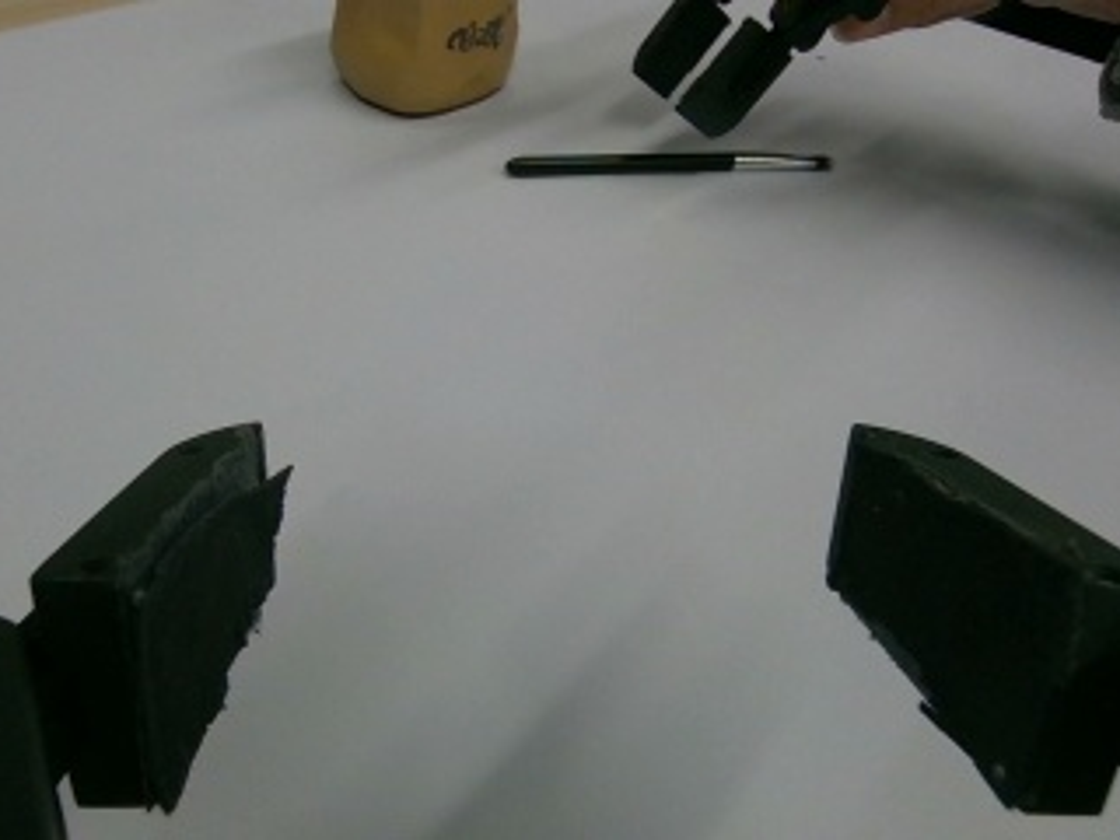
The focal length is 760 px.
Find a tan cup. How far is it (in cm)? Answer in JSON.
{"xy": [421, 50], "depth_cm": 31.1}
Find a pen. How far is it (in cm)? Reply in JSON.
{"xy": [663, 162], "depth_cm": 32.4}
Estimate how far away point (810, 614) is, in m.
0.193
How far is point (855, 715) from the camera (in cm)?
17.6
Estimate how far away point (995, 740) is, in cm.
7.4
